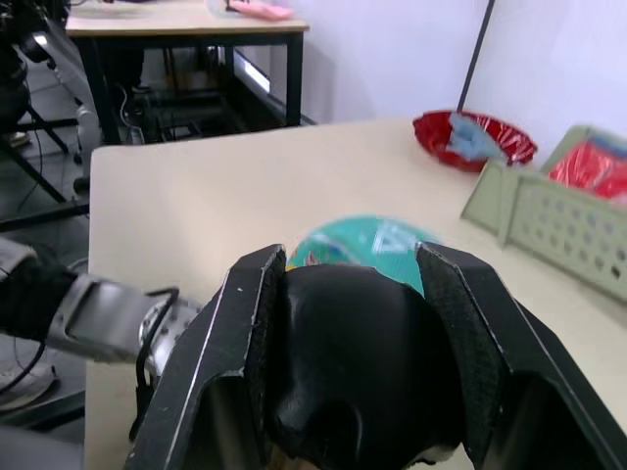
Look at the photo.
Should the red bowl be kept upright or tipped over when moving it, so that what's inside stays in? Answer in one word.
Upright
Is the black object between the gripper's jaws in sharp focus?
No, it's blurry
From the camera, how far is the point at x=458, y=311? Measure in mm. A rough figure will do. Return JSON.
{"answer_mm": 72}
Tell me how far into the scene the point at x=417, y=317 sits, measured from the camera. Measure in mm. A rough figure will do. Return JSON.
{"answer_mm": 78}
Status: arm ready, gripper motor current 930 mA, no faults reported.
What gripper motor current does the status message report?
The gripper motor current is reported as 930 mA.
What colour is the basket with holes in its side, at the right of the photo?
Pale green
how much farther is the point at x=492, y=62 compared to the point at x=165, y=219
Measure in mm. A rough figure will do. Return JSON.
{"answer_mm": 328}
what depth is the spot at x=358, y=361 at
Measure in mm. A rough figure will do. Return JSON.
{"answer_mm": 67}
